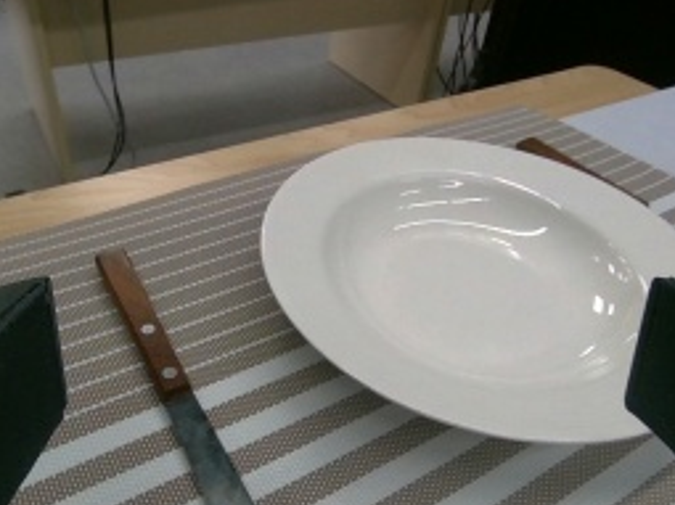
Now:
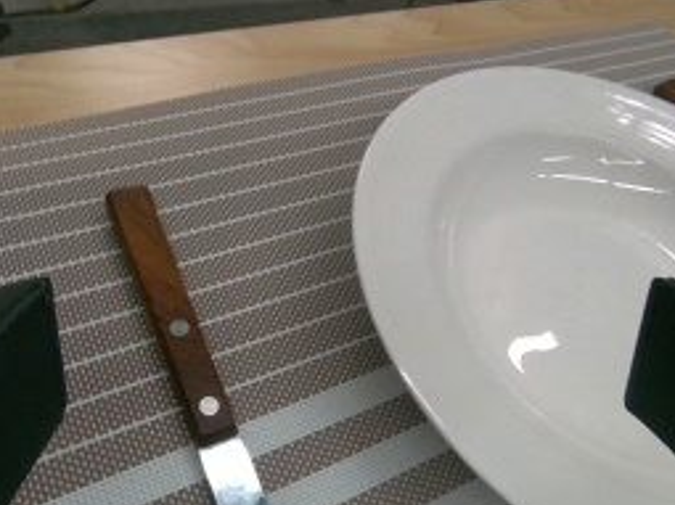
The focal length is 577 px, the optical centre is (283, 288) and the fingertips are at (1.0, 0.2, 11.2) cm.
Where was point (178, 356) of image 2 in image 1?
[148, 347]
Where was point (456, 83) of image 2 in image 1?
[339, 154]
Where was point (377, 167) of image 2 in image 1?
[279, 211]
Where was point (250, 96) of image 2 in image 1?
[201, 191]
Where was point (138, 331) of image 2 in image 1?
[122, 341]
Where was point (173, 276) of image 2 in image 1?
[142, 298]
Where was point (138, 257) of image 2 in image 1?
[119, 292]
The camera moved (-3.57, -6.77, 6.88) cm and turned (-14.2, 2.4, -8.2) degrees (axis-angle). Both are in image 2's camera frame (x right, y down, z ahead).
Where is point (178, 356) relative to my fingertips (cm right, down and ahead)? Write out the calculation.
Same point in image 1: (148, 347)
Lens distortion: small
With the camera's turn undone = (148, 347) rotated by (14.2, -2.4, 8.2) degrees = (124, 181)
Disparity in y = 181 - 356 = -175 px
Pixels from centre = 181 - 288 = -107 px
Depth = (focal length * move down - pixels from centre * move ahead) / disparity = (577 * (-6.77) - (-107) * 6.88) / (-175) = (-3906.29 - (-736.16)) / (-175) = -3170.13 / (-175) = 18.1 cm
Right of the camera = (x - centre x) * depth / focal length = (178 - 283) * 18.1 / 577 = -3.3 cm
Down from the camera = (y - centre y) * depth / focal length = (356 - 288) * 18.1 / 577 = 2.1 cm
Offset = (right, down, depth) - fingertips = (-3.3, 2.1, 18.1) - (1.0, 0.2, 11.2) = (-4.3, 1.9, 6.9) cm
Between the fingers? no
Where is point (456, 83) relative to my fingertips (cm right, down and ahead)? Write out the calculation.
Same point in image 1: (339, 154)
Lens distortion: small
With the camera's turn undone = (339, 154) rotated by (14.2, -2.4, 8.2) degrees = (350, 1)
Disparity in x = 350 - 456 = -106 px
Pixels from centre = 350 - 283 = 67 px
Depth = (focal length * move right - pixels from centre * move ahead) / disparity = (577 * (-3.57) - 67 * 6.88) / (-106) = (-2059.89 - 460.96) / (-106) = -2520.85 / (-106) = 23.8 cm
Right of the camera = (x - centre x) * depth / focal length = (456 - 283) * 23.8 / 577 = 7.1 cm
Down from the camera = (y - centre y) * depth / focal length = (83 - 288) * 23.8 / 577 = -8.5 cm
Offset = (right, down, depth) - fingertips = (7.1, -8.5, 23.8) - (1.0, 0.2, 11.2) = (6.1, -8.7, 12.6) cm
Between the fingers? no
